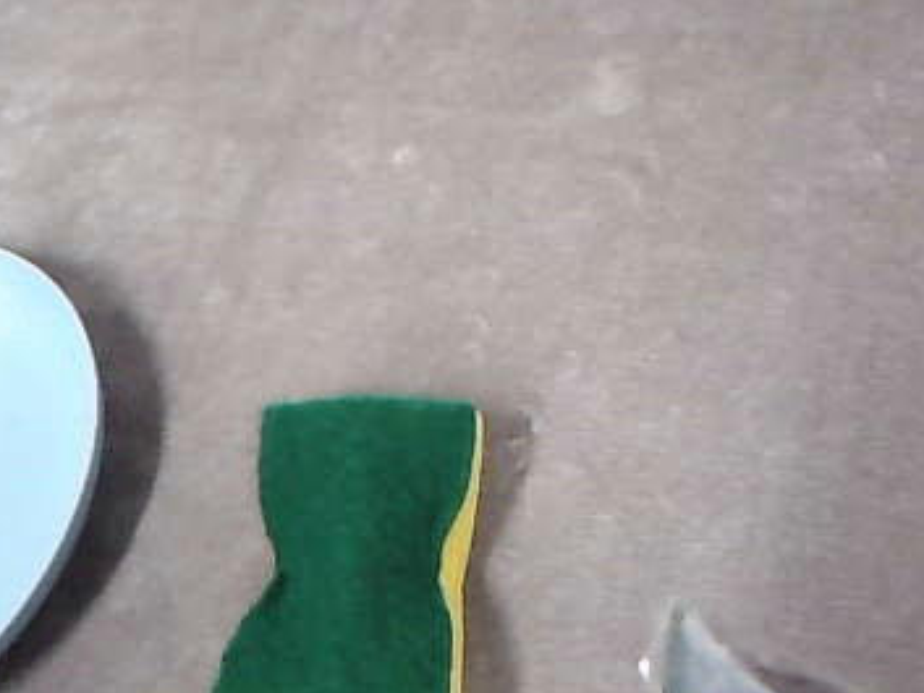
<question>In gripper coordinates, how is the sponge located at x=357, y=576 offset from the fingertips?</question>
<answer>right by 9 millimetres, down by 88 millimetres and forward by 169 millimetres</answer>
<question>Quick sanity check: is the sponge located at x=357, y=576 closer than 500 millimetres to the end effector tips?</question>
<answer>yes</answer>
